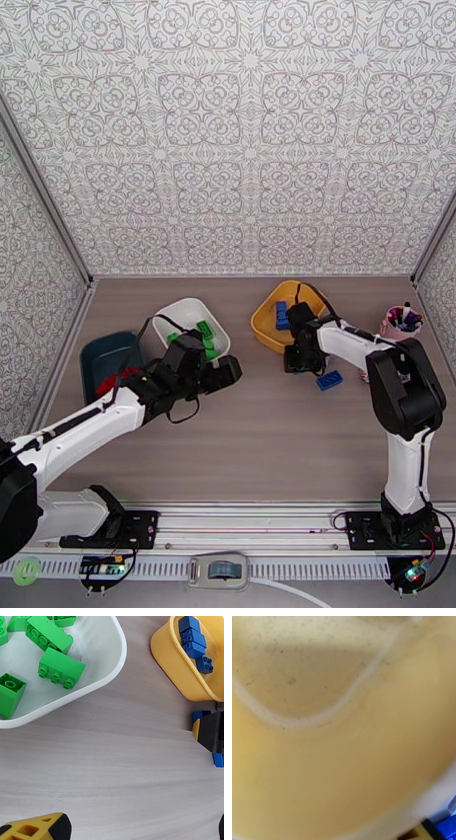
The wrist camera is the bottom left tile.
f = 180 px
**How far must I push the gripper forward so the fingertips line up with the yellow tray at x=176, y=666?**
20 centimetres

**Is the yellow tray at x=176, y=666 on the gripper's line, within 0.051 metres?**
nope

